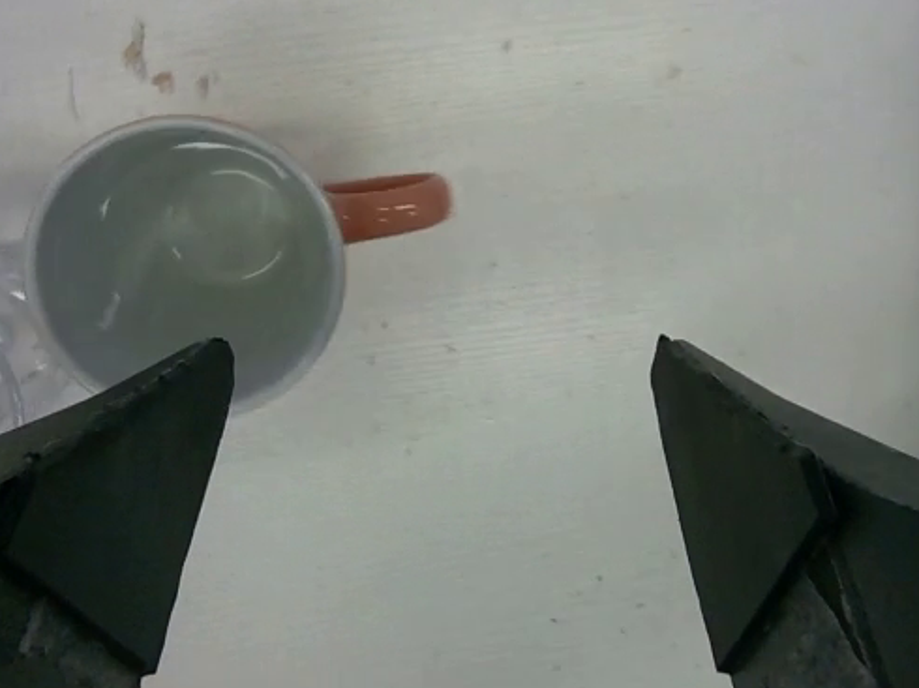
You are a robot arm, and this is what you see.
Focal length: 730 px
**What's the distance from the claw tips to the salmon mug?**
Around 17.0 cm

